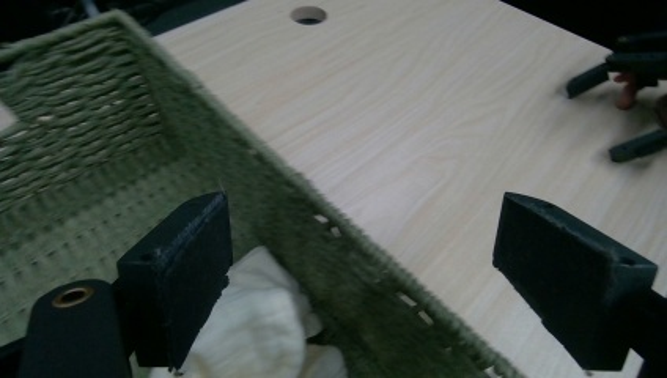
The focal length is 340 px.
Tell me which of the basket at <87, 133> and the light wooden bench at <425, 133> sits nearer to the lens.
basket
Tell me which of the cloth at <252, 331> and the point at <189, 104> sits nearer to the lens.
cloth at <252, 331>
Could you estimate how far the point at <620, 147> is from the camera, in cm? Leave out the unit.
31.7
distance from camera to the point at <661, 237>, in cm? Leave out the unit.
28.8
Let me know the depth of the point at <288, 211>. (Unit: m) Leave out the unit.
0.181
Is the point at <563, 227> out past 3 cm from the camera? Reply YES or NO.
YES
